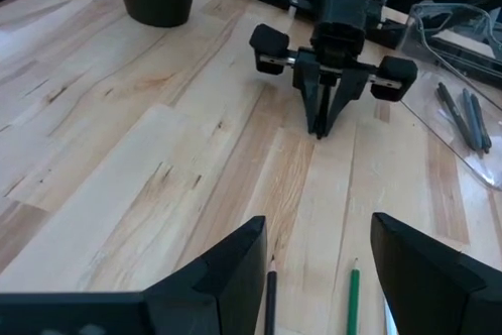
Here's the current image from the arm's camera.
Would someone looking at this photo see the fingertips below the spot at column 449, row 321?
no
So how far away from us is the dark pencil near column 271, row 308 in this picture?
about 23.2 cm
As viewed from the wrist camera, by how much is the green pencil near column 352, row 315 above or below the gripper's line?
12.9 cm down
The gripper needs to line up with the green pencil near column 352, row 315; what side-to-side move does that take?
3.8 cm to the right
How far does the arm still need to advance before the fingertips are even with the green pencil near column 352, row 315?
about 9.6 cm
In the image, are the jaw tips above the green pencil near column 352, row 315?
yes
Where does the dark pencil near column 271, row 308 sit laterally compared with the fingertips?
2.2 cm to the left
